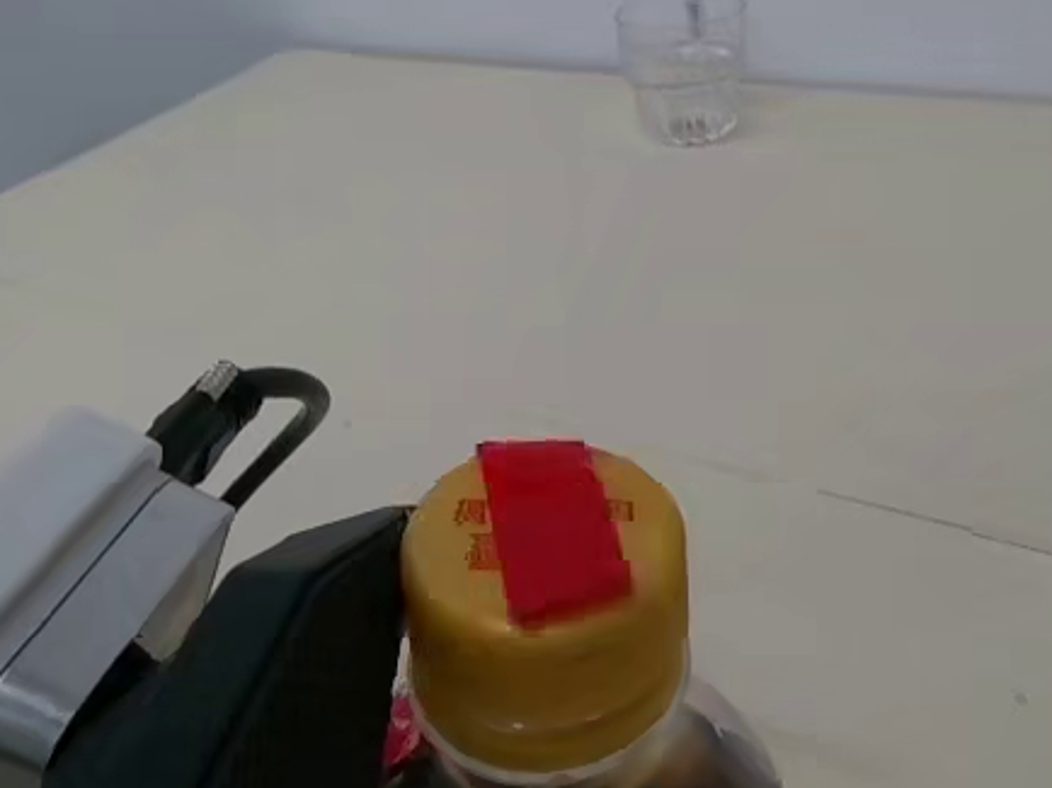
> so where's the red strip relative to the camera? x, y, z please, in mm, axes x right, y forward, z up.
[-8, 88, -9]
